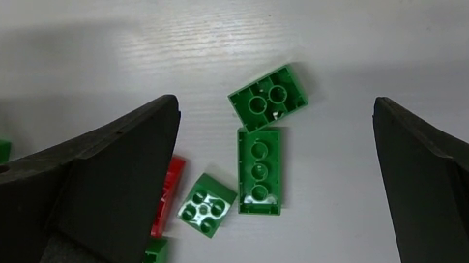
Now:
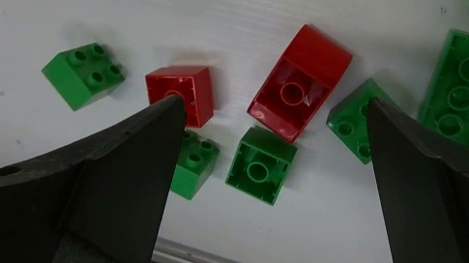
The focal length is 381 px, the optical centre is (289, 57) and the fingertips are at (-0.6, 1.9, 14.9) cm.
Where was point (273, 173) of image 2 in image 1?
out of view
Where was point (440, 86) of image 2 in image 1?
[243, 167]
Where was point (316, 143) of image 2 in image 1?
[180, 232]
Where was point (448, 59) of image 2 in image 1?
[241, 148]
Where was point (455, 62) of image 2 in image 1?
[248, 148]
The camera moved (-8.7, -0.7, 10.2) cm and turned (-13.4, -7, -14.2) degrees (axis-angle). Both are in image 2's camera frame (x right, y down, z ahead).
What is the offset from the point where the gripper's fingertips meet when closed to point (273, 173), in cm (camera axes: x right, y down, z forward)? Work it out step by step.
Same point in image 1: out of view, so can't triangulate
Depth ≈ 22.3 cm
Right of the camera = (x - centre x) × depth / focal length = (273 - 289) × 22.3 / 381 = -0.9 cm
Down from the camera = (y - centre y) × depth / focal length = (173 - 57) × 22.3 / 381 = 6.8 cm
Offset = (right, down, depth) - fingertips = (-0.9, 6.8, 22.3) - (-0.6, 1.9, 14.9) = (-0.3, 4.9, 7.4) cm
Would the fingertips close on that exact spot? no
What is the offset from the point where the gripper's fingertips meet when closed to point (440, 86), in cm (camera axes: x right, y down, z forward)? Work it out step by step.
Same point in image 1: (243, 167)
Lens distortion: small
Corrected for the turn = (243, 167) rotated by (13.4, 7, 14.2) degrees = (277, 67)
Disparity in x = 277 - 440 = -163 px
Pixels from centre = 277 - 289 = -12 px
Depth = (focal length × move right - pixels from centre × move ahead) / disparity = (381 × (-8.7) - (-12) × 10.2) / (-163) = (-3314.7 - (-122.4)) / (-163) = -3192.3 / (-163) = 19.6 cm
Right of the camera = (x - centre x) × depth / focal length = (440 - 289) × 19.6 / 381 = 7.8 cm
Down from the camera = (y - centre y) × depth / focal length = (86 - 57) × 19.6 / 381 = 1.5 cm
Offset = (right, down, depth) - fingertips = (7.8, 1.5, 19.6) - (-0.6, 1.9, 14.9) = (8.4, -0.4, 4.7) cm
Would the fingertips close on that exact spot? no
